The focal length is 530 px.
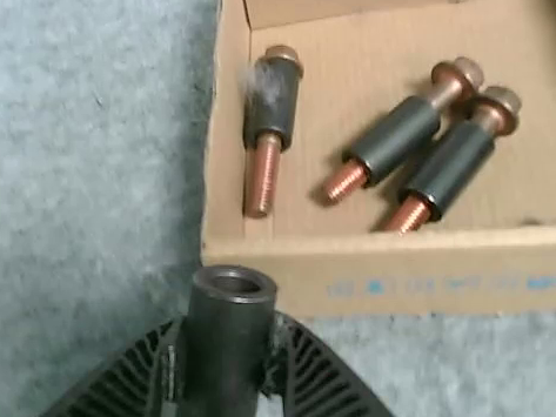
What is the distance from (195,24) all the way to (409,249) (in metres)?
0.177

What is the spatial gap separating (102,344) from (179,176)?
0.071 m

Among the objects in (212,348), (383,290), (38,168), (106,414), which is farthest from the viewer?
(38,168)

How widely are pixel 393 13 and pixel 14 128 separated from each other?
6.93 inches

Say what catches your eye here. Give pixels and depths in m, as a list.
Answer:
- hard black cylindrical sleeve (221,376): 0.115 m

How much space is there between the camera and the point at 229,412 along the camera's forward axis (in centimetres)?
11.7

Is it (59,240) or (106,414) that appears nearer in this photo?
(106,414)

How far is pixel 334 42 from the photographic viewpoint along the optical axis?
235 mm

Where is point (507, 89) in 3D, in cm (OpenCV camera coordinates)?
(7.9, -4.1, 18.9)

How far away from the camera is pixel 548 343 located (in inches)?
6.35

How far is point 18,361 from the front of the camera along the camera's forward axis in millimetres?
178

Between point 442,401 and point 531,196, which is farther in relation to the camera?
point 531,196

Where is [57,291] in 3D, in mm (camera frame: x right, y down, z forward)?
(-81, 31, 190)

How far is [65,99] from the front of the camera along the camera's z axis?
242 millimetres

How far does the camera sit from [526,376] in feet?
0.515

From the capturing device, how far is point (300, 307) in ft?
0.537

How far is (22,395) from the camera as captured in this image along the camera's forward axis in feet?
0.563
